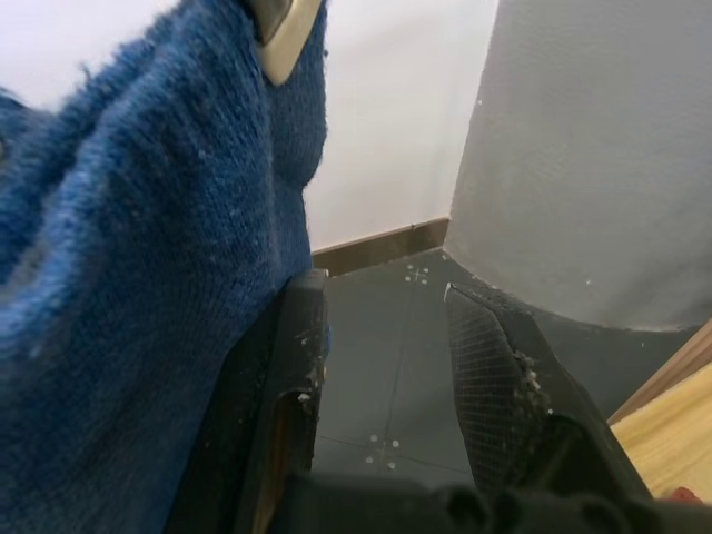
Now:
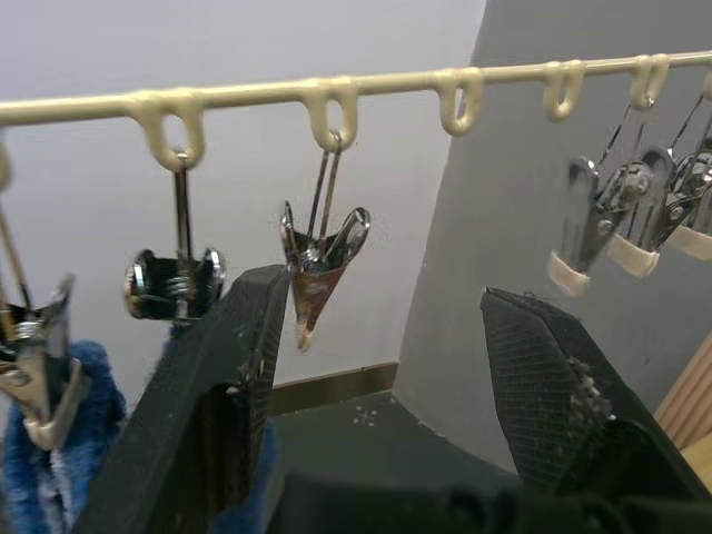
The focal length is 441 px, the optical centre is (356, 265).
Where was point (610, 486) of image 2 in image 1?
on the gripper
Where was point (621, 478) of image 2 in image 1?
on the gripper
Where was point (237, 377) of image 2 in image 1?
on the gripper
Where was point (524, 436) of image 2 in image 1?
on the gripper
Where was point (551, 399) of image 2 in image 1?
on the gripper
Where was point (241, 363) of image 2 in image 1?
on the gripper
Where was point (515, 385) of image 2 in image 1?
on the gripper
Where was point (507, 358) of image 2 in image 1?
on the gripper
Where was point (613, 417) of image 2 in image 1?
on the gripper
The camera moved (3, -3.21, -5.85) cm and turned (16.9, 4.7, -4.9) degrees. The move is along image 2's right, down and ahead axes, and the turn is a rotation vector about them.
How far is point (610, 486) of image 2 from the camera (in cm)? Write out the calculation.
Same point in image 1: it moves with the camera, so can't triangulate
Depth ≈ 6.3 cm
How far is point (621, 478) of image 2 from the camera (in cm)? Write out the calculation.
Same point in image 1: it moves with the camera, so can't triangulate
Depth ≈ 6.2 cm
